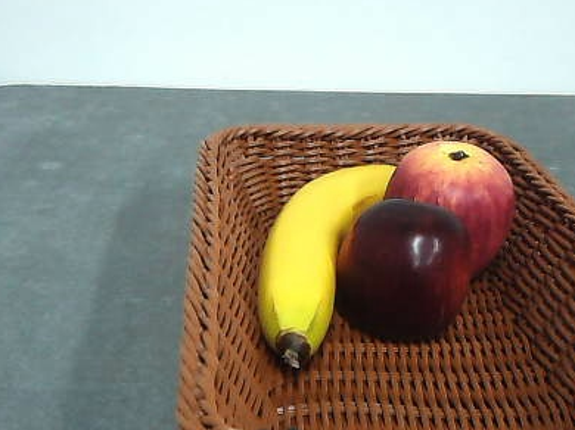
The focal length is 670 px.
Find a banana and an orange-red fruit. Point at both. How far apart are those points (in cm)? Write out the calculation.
Banana: at (304, 252), depth: about 32.3 cm
Orange-red fruit: at (459, 186), depth: about 33.8 cm
Offset across the image: about 8.6 cm
Depth offset = 33.8 - 32.3 = 1.5 cm
Straight-line distance = sqrt(offset across the image^2 + depth offset^2) = sqrt(8.6^2 + 1.5^2) = 8.7 cm
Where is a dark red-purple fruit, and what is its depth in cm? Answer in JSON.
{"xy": [403, 268], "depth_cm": 30.2}
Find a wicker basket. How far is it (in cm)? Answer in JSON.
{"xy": [236, 377], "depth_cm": 24.9}
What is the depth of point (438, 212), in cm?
31.3
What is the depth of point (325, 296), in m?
0.307
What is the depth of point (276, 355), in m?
0.306
